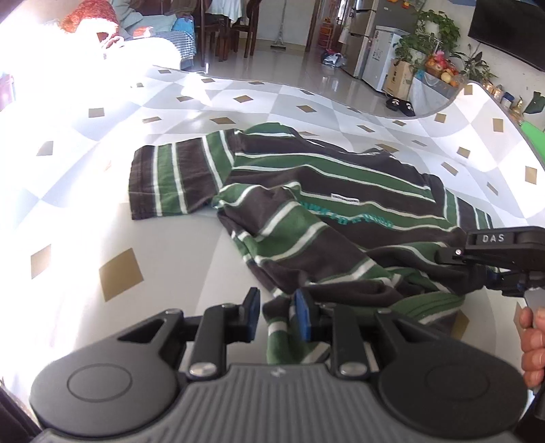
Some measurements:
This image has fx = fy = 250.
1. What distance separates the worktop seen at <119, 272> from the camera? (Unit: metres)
Maybe 0.203 m.
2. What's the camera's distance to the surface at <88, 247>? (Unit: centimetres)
22.6 cm.
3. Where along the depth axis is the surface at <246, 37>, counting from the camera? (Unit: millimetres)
About 2365 mm from the camera.
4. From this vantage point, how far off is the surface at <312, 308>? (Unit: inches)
It's 4.1 in away.
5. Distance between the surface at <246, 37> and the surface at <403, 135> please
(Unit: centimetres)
It's about 280.9 cm.
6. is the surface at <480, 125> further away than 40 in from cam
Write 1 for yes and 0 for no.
0
